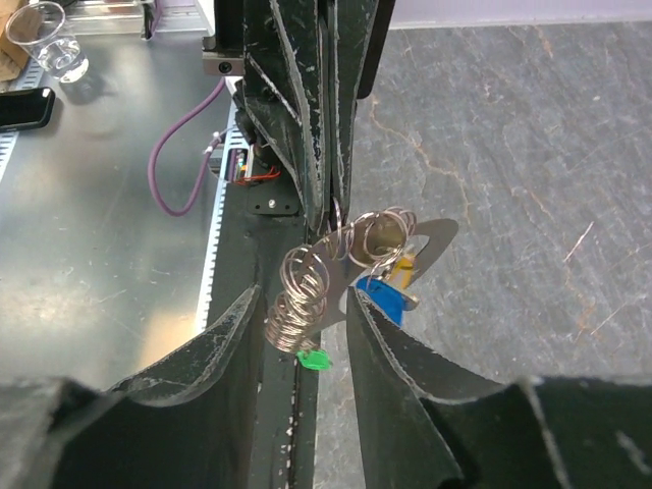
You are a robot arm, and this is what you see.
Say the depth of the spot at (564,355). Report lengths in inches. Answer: 20 inches
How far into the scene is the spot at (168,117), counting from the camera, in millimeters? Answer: 664 millimeters
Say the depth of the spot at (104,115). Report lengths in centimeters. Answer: 67 centimeters
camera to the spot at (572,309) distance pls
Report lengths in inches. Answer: 20 inches
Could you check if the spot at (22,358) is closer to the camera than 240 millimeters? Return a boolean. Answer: false
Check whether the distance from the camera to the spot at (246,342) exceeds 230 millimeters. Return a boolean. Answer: false
